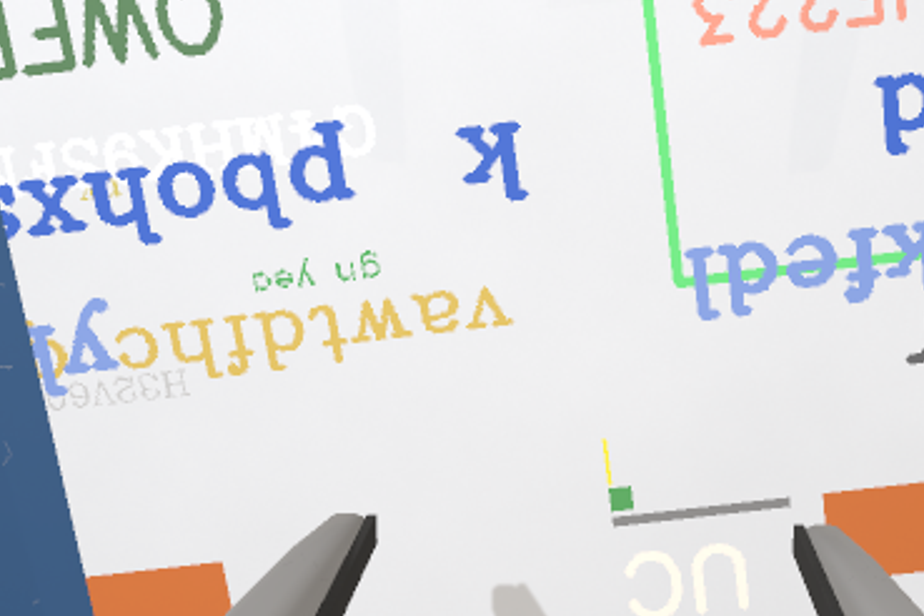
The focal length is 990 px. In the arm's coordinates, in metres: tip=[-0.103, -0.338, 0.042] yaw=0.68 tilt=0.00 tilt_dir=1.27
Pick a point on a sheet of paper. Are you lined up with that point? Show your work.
Sheet of paper: pixel (634, 254)
Where the gripper would land: (587, 439)
Error right in the image ≈ 0.007 m
Error up in the image ≈ 0.034 m
Image right, in the arm's axes = (cos(yaw), sin(yaw)) = (cos(0.68), sin(0.68)) = (0.778, 0.629)
Image up, in the arm's axes = (-sin(yaw), cos(yaw)) = (-0.629, 0.778)
Move = error right · image right + error up · image up = 0.007 · (0.778, 0.629) + 0.034 · (-0.629, 0.778) = (-0.016, 0.031) m
Goal = tip + move = (-0.103, -0.338) + (-0.016, 0.031) = (-0.119, -0.307) m
Length of the move = √((-0.016)² + 0.031²) = 0.035 m
Lined up (within 0.02 m)? 0.035 ≥ 0.02, so no
